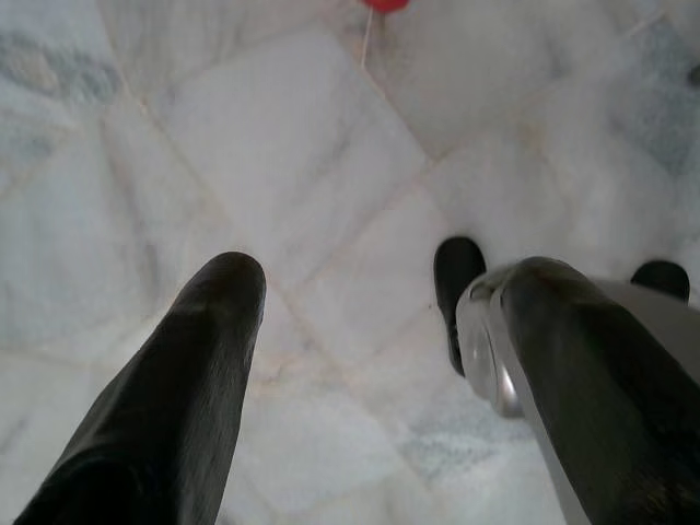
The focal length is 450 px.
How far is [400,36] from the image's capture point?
0.609 meters

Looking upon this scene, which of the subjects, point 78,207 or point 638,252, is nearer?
point 638,252

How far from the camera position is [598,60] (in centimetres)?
58.5

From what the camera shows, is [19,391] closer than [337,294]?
No

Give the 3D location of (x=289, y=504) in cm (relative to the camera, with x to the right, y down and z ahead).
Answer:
(-10.5, 37.7, 67.5)

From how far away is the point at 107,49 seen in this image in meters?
0.662

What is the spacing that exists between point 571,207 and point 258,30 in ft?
1.645

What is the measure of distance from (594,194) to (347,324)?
1.253 ft

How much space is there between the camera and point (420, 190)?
2.033ft

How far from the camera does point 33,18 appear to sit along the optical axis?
67.8 centimetres

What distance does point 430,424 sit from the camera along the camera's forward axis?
640mm

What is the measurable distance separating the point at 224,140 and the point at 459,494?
620mm

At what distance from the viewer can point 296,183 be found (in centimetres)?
63.8

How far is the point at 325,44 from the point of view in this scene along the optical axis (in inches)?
24.43

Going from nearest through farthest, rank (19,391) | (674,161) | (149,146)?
(674,161) < (149,146) < (19,391)

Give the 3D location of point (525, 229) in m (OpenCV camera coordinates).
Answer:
(0.229, -0.041, 0.608)

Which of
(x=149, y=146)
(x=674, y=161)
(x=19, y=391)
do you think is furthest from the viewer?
(x=19, y=391)

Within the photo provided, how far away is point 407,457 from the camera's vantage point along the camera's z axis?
2.125ft

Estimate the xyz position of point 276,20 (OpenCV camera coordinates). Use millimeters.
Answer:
(-116, -338, 626)

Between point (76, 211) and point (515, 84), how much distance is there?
680mm

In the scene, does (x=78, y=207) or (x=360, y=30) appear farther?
(x=78, y=207)

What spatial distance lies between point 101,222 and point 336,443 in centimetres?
49.4

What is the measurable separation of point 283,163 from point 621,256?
0.482 metres
